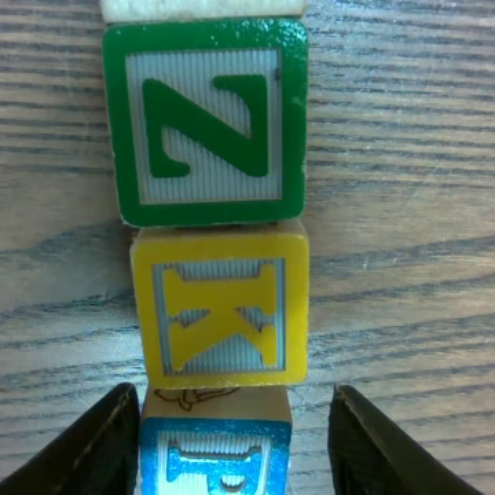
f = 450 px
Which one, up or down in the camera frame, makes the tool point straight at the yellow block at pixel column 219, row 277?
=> Up
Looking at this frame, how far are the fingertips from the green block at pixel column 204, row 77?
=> 0.066 metres
